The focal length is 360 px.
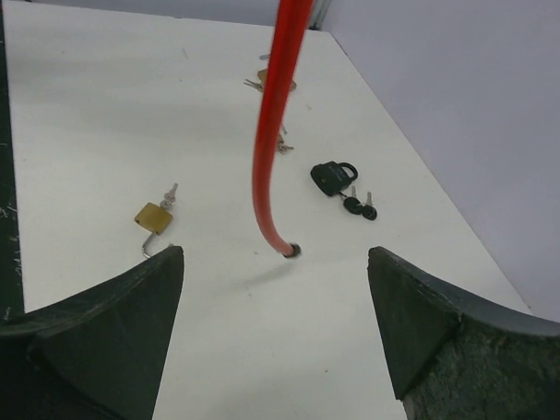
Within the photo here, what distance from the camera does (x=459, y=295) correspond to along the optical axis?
0.094 m

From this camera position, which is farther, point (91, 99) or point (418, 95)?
point (418, 95)

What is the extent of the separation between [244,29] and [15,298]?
0.698m

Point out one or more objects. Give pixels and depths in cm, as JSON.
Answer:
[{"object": "black padlock", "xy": [331, 178], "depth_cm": 58.9}]

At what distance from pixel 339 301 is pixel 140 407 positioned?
41.1 cm

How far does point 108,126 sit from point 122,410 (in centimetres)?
51.9

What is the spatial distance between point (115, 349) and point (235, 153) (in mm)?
513

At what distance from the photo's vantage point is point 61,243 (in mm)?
412

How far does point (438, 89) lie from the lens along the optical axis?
693mm

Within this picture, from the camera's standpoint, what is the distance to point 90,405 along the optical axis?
77 mm

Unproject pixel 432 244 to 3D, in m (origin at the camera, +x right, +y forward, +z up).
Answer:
(0.260, 0.616, -0.059)

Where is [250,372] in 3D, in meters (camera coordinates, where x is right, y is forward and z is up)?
(-0.033, 0.400, -0.182)

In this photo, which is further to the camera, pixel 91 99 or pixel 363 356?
pixel 91 99

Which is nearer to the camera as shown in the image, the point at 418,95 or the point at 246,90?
the point at 246,90

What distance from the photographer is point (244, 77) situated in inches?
27.90

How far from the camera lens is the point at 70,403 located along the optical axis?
2.78 inches

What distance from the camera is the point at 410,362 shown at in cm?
10.3

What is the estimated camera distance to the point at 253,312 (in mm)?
441
